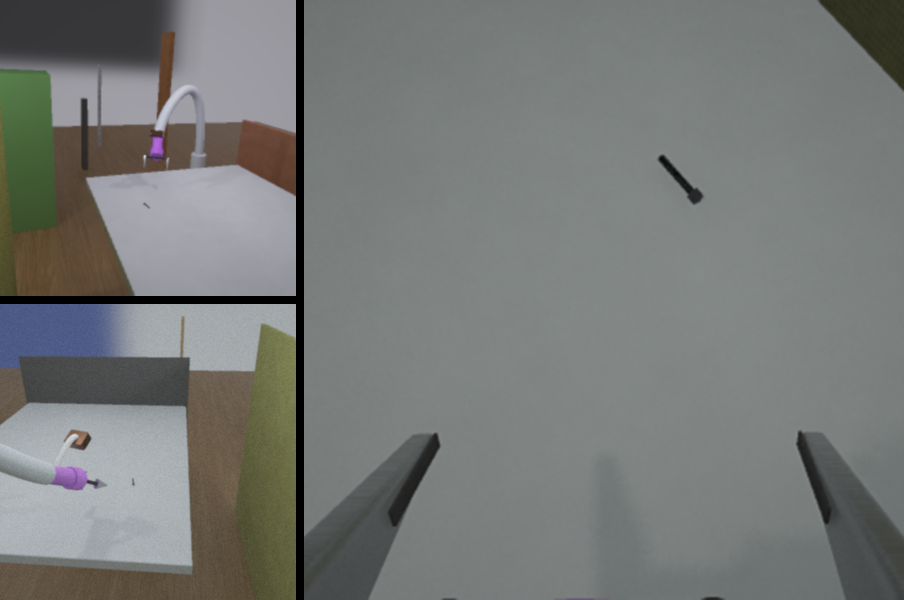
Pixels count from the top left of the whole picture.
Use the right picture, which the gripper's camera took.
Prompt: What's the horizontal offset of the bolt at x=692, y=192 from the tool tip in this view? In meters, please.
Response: About 0.029m right, I think.

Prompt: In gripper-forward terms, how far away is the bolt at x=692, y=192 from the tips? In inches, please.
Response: Still 7.1in.

